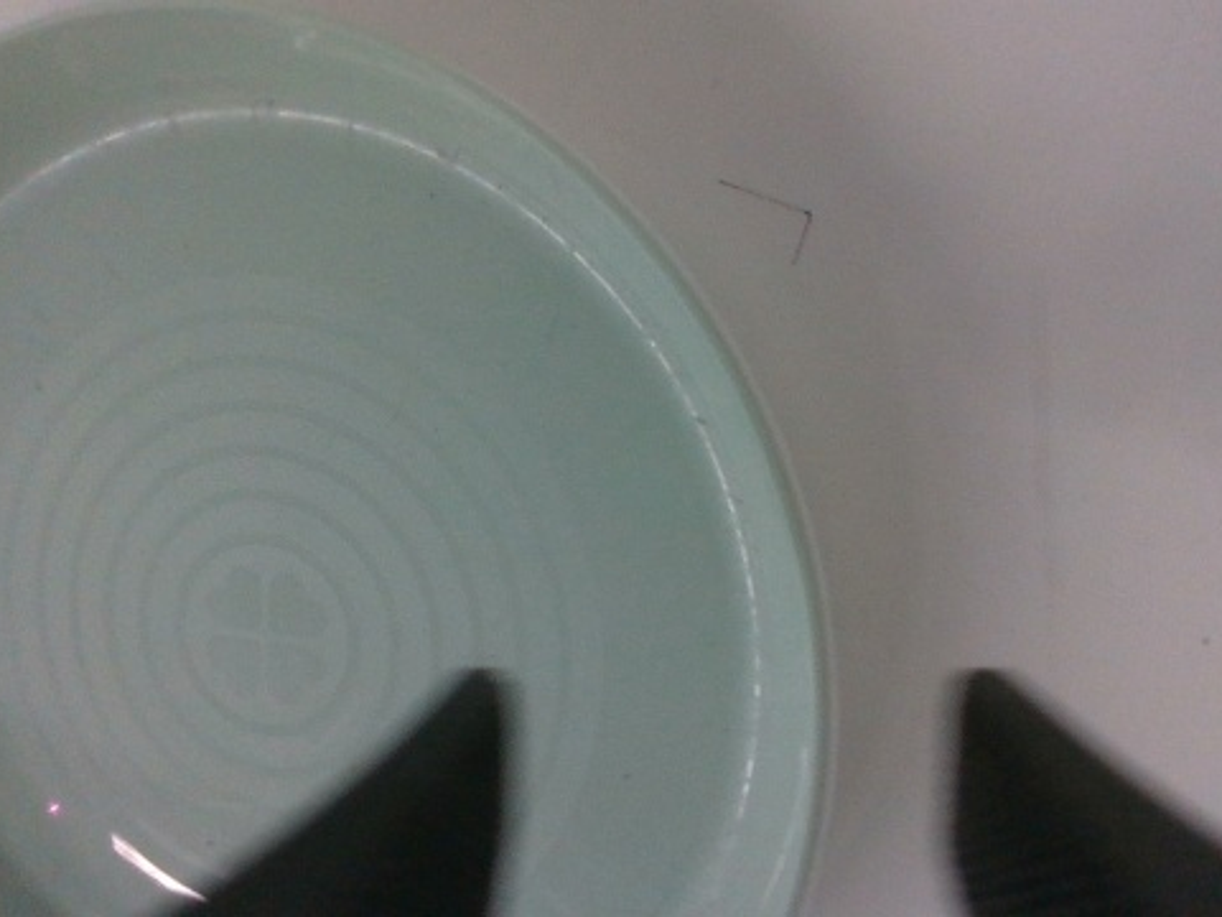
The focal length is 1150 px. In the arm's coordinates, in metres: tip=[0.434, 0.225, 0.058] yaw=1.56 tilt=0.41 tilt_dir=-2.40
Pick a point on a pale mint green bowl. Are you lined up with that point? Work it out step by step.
Pale mint green bowl: pixel (309, 441)
Where the gripper would land: (798, 671)
Offset right in the image ~ -0.075 m
Offset up in the image ~ 0.033 m
Image right, in the arm's axes = (cos(yaw), sin(yaw)) = (cos(1.56), sin(1.56)) = (0.011, 1.000)
Image up, in the arm's axes = (-sin(yaw), cos(yaw)) = (-1.000, 0.011)
Move = offset right * image right + offset up * image up = -0.075 * (0.011, 1.000) + 0.033 * (-1.000, 0.011) = (-0.034, -0.075) m
New position = tip + move = (0.434, 0.225) + (-0.034, -0.075) = (0.400, 0.150) m
Length of the move = sqrt((-0.034)**2 + (-0.075)**2) = 0.082 m
Lined up (within 0.02 m)? 0.082 >= 0.02, so no
